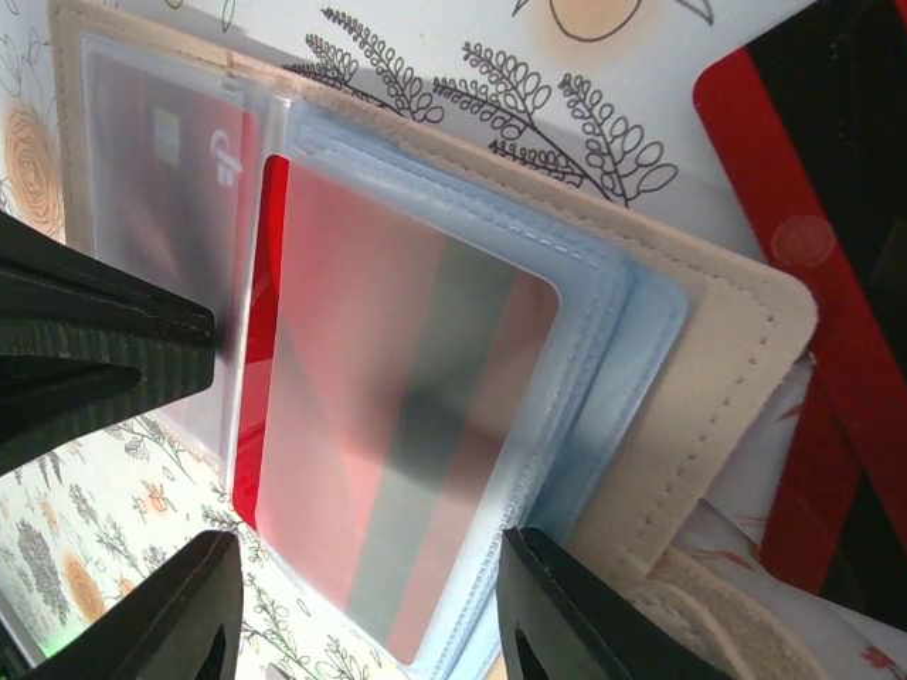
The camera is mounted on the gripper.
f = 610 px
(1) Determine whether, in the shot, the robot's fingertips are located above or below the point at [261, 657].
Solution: Above
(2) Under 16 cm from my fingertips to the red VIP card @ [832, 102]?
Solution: Yes
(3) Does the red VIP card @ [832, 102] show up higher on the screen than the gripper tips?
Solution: Yes
